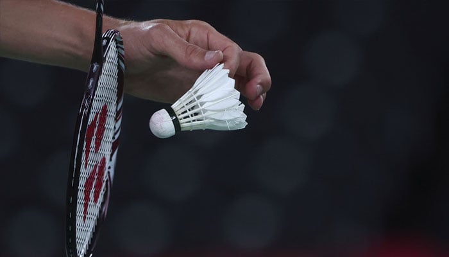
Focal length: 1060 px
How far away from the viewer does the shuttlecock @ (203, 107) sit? The camera is 94.5 centimeters from the shuttlecock @ (203, 107).
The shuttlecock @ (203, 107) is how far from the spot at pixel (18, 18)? Close to 27.6 centimeters.
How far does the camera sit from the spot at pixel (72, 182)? Roughly 91.3 centimeters.
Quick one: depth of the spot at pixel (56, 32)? It's 111.1 centimeters away.
